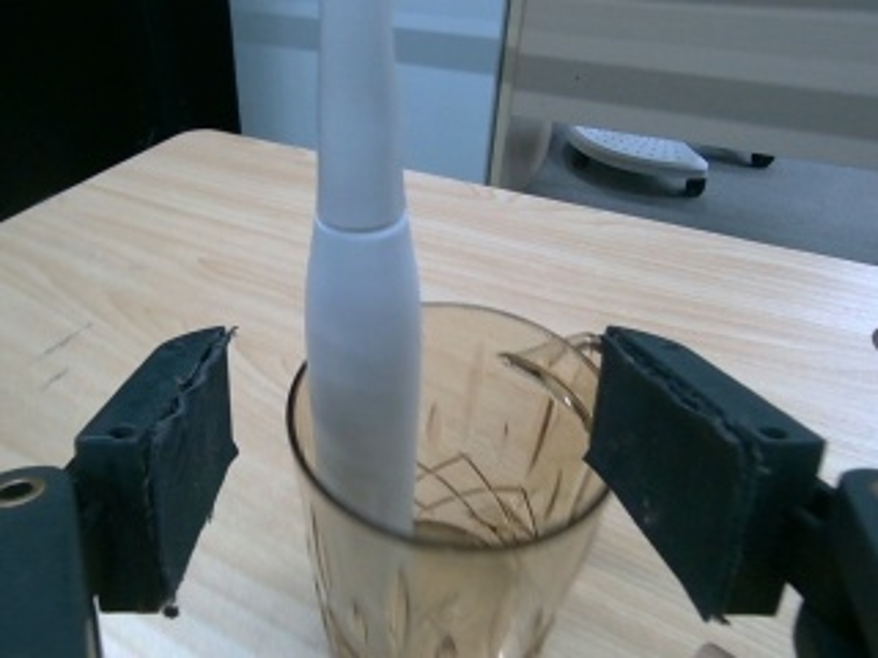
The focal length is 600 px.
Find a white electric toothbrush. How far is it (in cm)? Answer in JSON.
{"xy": [363, 311], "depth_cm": 11.0}
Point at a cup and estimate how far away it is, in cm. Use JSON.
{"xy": [448, 590], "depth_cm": 12.1}
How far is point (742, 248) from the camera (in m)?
0.379
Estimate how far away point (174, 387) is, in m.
0.079
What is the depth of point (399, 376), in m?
0.121
